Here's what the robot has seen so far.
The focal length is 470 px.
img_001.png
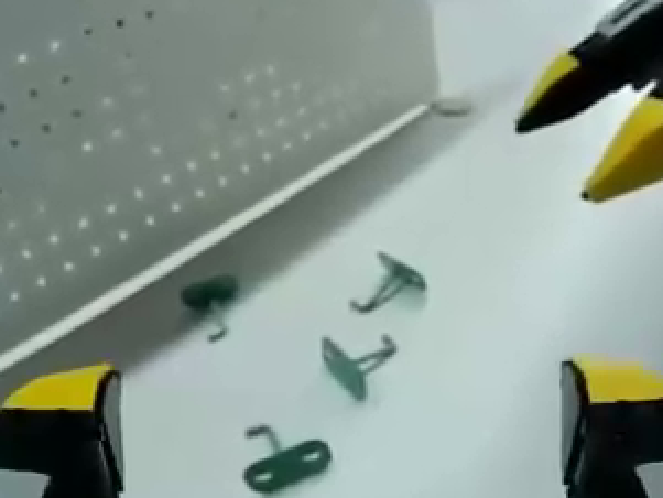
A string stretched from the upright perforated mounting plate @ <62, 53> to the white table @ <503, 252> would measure 34.7 cm.
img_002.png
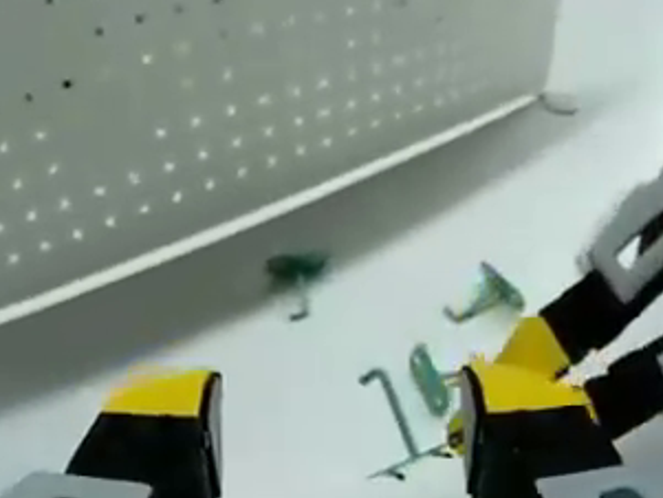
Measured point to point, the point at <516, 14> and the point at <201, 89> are 34.5 cm apart.
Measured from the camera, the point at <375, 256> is 34.1 cm away.
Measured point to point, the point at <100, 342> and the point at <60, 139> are 13.4 cm apart.
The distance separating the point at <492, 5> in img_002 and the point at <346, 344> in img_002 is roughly 34.5 cm.
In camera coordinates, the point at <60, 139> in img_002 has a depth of 24.6 cm.
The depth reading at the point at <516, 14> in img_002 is 42.1 cm.
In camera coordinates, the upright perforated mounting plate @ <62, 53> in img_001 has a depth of 26.1 cm.
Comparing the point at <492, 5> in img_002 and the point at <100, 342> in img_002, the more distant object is the point at <492, 5> in img_002.
